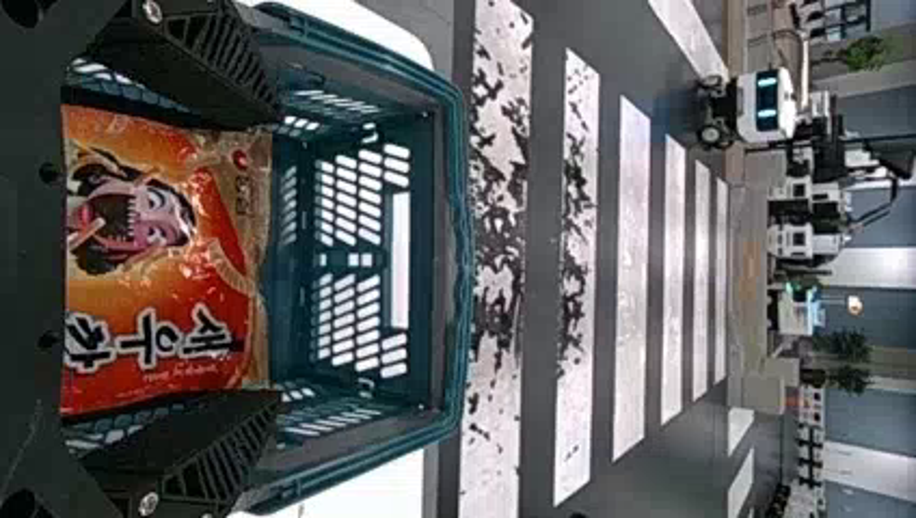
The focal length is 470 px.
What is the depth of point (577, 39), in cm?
243.1
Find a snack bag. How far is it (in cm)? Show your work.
Pixel: (167, 184)
Edge pixels: (165, 394), (167, 127)
Size in the image = √((167 - 165)² + (394 - 127)²) = 267 px
True size ≈ 15.1 cm
Depth = focal length · true size / size in the image = 470 · 15.1 / 267 = 26.6 cm
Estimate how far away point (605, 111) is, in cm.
271.3
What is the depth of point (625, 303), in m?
2.943
